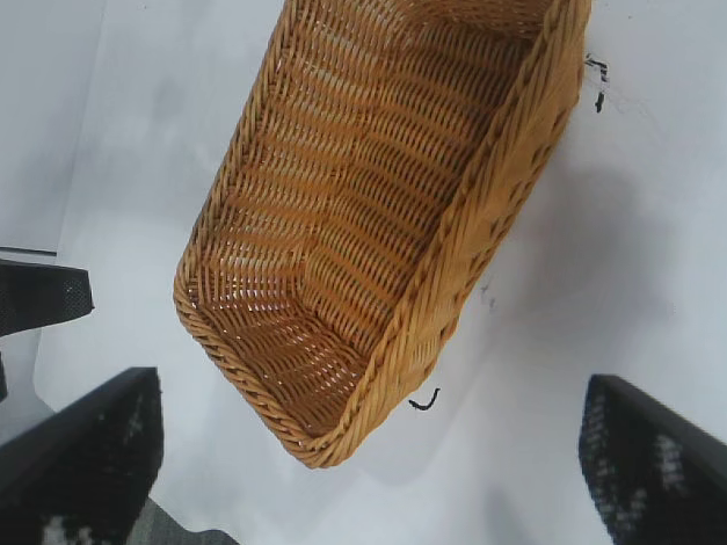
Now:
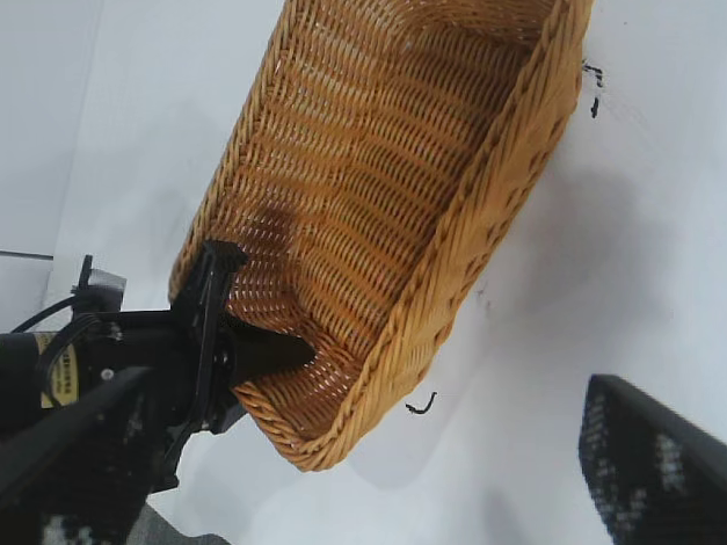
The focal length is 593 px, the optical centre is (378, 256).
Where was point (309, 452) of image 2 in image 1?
[316, 449]
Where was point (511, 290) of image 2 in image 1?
[515, 287]
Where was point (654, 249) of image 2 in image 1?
[658, 245]
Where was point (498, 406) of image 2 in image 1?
[502, 403]
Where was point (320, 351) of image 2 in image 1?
[326, 349]
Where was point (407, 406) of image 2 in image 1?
[410, 402]
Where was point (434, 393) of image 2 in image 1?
[437, 389]
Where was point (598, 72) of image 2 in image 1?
[603, 67]
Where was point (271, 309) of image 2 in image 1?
[276, 307]
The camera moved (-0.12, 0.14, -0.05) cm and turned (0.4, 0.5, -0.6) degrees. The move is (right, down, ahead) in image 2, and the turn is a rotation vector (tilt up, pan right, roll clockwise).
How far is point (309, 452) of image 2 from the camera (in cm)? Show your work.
In image 1: (316, 449)
Lens distortion: small
Without the rotation = (316, 449) rotated by (-0.4, -0.5, 0.6) degrees = (309, 453)
Parallax in y = 453 - 452 = 1 px, too small to triangulate
Depth ≈ 30.7 cm
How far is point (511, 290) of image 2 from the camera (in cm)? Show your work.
In image 1: (515, 287)
Lens distortion: small
Without the rotation = (515, 287) rotated by (-0.4, -0.5, 0.6) degrees = (509, 292)
Parallax in x = 509 - 511 = -2 px, too small to triangulate
Depth ≈ 34.4 cm
